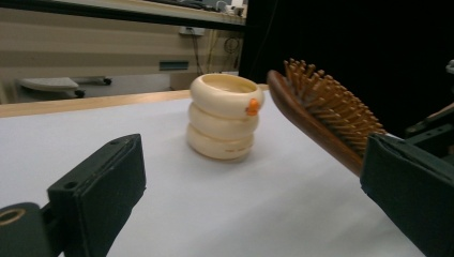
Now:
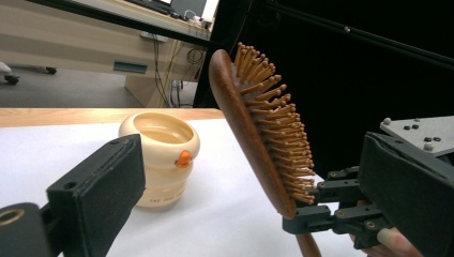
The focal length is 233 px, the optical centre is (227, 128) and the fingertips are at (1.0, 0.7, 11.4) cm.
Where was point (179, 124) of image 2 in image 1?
[241, 82]
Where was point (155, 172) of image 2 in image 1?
[226, 122]
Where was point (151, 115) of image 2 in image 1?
[215, 77]
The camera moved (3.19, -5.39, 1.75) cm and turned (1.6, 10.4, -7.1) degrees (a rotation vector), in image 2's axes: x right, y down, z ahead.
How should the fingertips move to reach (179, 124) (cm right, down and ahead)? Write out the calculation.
In image 1: (241, 82)
Lens distortion: small
With the camera's turn undone = (241, 82) rotated by (-1.6, -10.4, 7.1) degrees = (204, 88)
Shift in y = 88 − 124 = -36 px
Pixels from centre = 88 − 128 = -40 px
Depth = (focal length × move down − pixels from centre × move ahead) ÷ shift = (233 × (-5.39) − (-40) × 1.75) ÷ (-36) = (-1255.87 − (-70)) ÷ (-36) = -1185.87 ÷ (-36) = 32.9 cm
Right of the camera = (x − centre x) × depth ÷ focal length = (179 − 227) × 32.9 ÷ 233 = -6.8 cm
Down from the camera = (y − centre y) × depth ÷ focal length = (124 − 128) × 32.9 ÷ 233 = -0.6 cm
From the fingertips = (right, down, depth) − fingertips = (-6.8, -0.6, 32.9) − (1.0, 0.7, 11.4) = (-7.8, -1.3, 21.5) cm
If I closed now, would that point be between the fingertips? no
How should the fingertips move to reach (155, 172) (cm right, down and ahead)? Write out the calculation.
In image 1: (226, 122)
Lens distortion: small
With the camera's turn undone = (226, 122) rotated by (-1.6, -10.4, 7.1) degrees = (184, 126)
Shift in y = 126 − 172 = -46 px
Pixels from centre = 126 − 128 = -2 px
Depth = (focal length × move down − pixels from centre × move ahead) ÷ shift = (233 × (-5.39) − (-2) × 1.75) ÷ (-46) = (-1255.87 − (-3.5)) ÷ (-46) = -1252.37 ÷ (-46) = 27.2 cm
Right of the camera = (x − centre x) × depth ÷ focal length = (155 − 227) × 27.2 ÷ 233 = -8.4 cm
Down from the camera = (y − centre y) × depth ÷ focal length = (172 − 128) × 27.2 ÷ 233 = 5.1 cm
From the fingertips = (right, down, depth) − fingertips = (-8.4, 5.1, 27.2) − (1.0, 0.7, 11.4) = (-9.4, 4.4, 15.8) cm
If I closed now, would that point be between the fingertips? no
